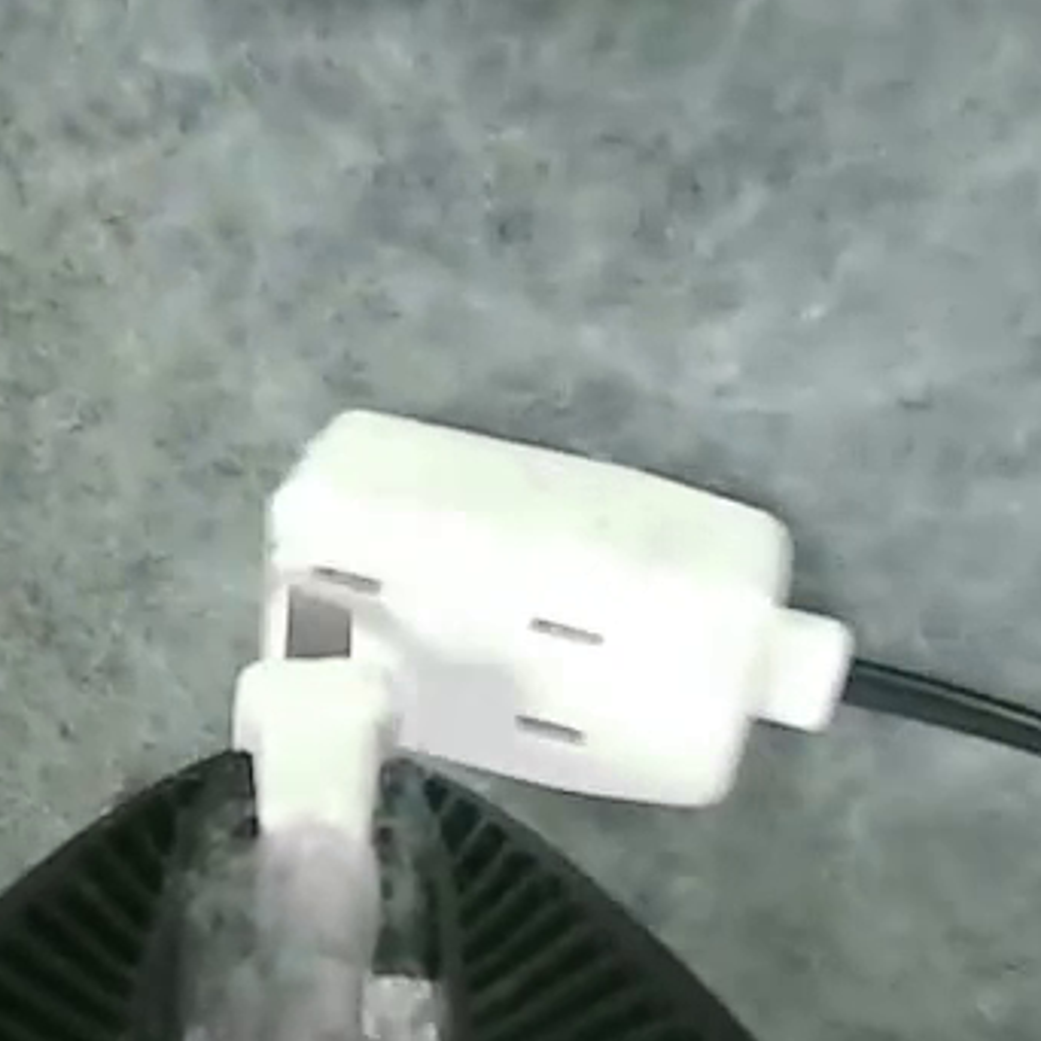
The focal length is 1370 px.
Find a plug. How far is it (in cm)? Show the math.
Position in the image: (582, 628)
Opposite edges: (269, 552), (841, 687)
Size in the image = √((841 - 269)² + (687 - 552)²) = 588 px
True size ≈ 6.1 cm
Distance from the camera = focal length · true size / size in the image = 1370 · 6.1 / 588 = 14.2 cm
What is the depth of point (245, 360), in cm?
15.6
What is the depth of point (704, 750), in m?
0.14
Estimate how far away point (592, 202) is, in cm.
13.8
